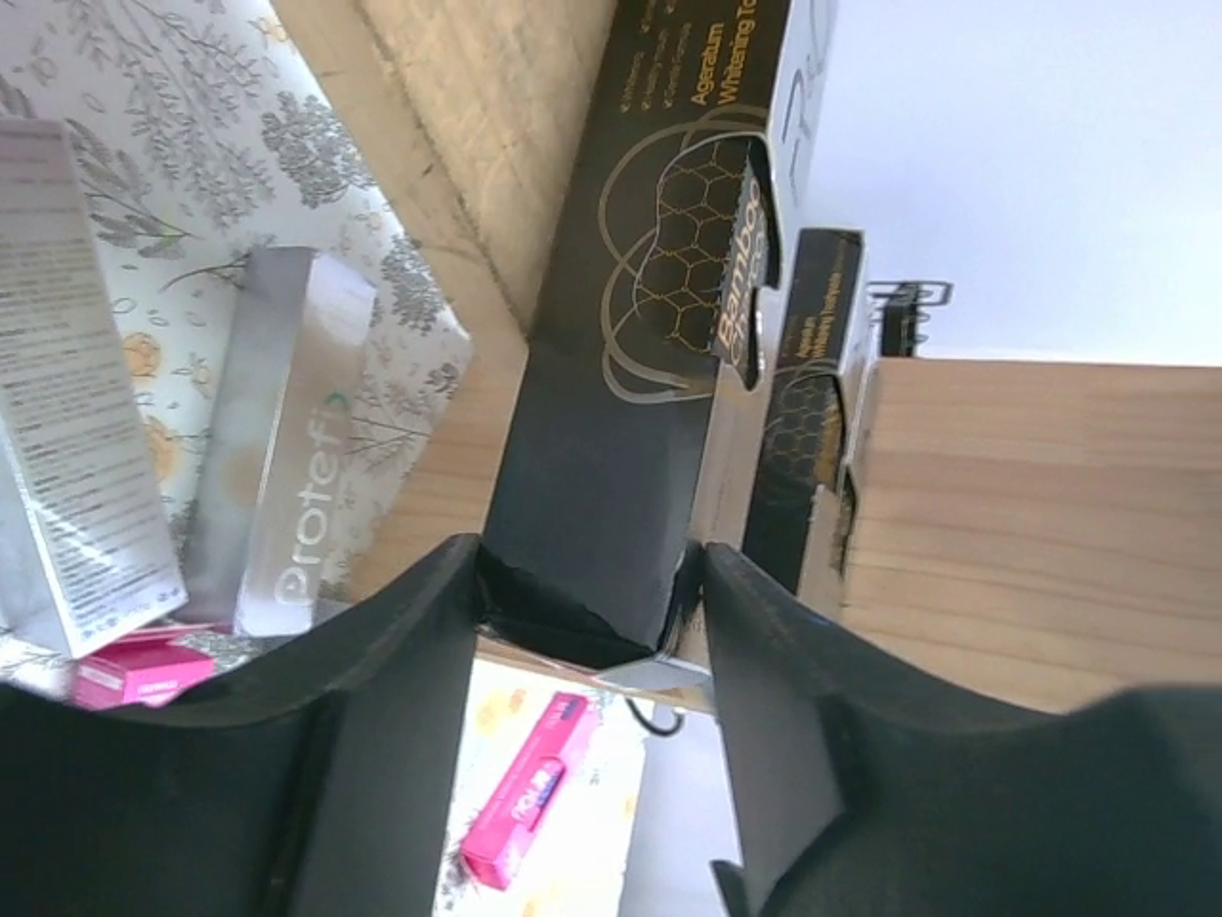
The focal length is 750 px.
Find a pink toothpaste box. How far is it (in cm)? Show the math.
Pixel: (506, 826)
Edges: (477, 878), (583, 697)
Apparent size = √((583 − 477)² + (878 − 697)²) = 210 px
Real size ≈ 16.2 cm
Depth = focal length × real size ÷ apparent size = 750 × 16.2 ÷ 210 = 57.9 cm
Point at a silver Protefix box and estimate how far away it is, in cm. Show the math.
Pixel: (260, 539)
Edges: (241, 633), (320, 252)
Apparent size = √((320 − 241)² + (633 − 252)²) = 389 px
Real size ≈ 16.5 cm
Depth = focal length × real size ÷ apparent size = 750 × 16.5 ÷ 389 = 31.8 cm
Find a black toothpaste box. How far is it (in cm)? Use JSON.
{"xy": [642, 400], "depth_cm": 14.2}
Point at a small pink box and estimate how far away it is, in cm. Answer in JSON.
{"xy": [146, 673], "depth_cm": 27.4}
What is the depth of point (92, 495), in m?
0.247
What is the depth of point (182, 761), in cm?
4.6
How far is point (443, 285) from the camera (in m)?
0.146
